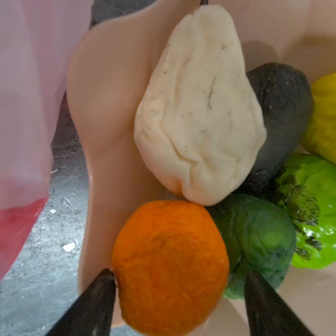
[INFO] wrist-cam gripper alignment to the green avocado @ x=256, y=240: 0.037 m right, 0.007 m up
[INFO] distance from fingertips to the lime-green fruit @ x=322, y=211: 0.091 m
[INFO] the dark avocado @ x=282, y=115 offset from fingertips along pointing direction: 0.058 m
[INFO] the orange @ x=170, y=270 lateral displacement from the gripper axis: 0.004 m left
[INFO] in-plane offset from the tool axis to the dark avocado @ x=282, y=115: 0.060 m right, 0.052 m up
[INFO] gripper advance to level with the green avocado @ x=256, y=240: 0.014 m
